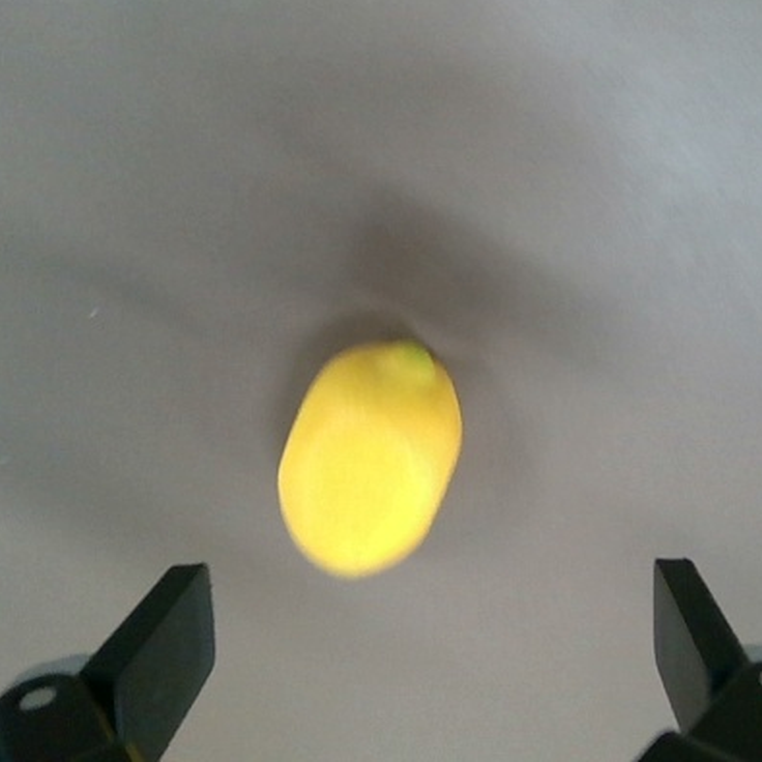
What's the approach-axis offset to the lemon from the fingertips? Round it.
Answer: around 8 cm
